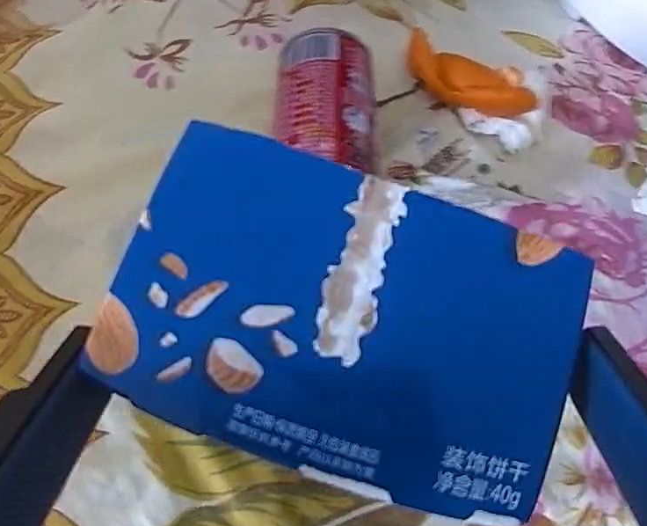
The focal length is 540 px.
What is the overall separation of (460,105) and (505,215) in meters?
0.068

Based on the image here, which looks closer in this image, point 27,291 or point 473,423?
point 473,423

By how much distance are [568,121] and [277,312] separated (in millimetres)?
307

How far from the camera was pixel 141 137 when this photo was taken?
0.876ft

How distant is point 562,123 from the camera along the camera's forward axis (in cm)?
32.8

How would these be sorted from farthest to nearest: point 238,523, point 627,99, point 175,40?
point 627,99 → point 175,40 → point 238,523

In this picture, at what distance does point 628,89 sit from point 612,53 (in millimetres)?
38

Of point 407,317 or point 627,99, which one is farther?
point 627,99

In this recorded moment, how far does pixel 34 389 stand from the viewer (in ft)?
0.286

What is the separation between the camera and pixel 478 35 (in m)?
0.347

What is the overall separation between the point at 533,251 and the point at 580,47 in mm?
353

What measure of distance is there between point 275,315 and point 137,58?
24.9cm

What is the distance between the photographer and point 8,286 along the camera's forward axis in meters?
0.223

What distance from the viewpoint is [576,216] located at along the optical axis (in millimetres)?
298

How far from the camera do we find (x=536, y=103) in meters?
0.285

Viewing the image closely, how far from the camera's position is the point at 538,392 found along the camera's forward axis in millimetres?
96

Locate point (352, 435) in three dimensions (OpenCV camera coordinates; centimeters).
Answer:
(0.5, 3.1, 9.3)

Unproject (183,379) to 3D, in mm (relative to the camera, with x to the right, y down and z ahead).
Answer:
(-25, 22, 95)

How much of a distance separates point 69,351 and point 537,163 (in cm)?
28.9

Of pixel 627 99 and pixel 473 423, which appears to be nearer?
pixel 473 423

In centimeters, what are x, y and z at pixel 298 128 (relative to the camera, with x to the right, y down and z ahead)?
(-1.1, -5.9, 23.6)

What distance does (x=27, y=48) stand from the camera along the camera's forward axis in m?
0.274

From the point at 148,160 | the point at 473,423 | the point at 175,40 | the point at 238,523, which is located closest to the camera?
the point at 473,423
